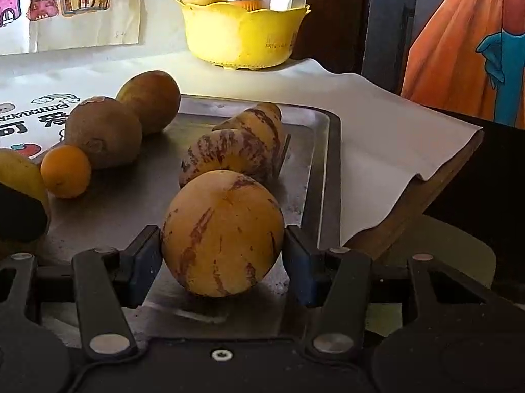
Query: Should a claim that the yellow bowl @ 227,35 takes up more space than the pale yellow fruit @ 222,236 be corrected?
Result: no
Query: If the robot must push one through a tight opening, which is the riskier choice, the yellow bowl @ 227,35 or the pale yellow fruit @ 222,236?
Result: the yellow bowl
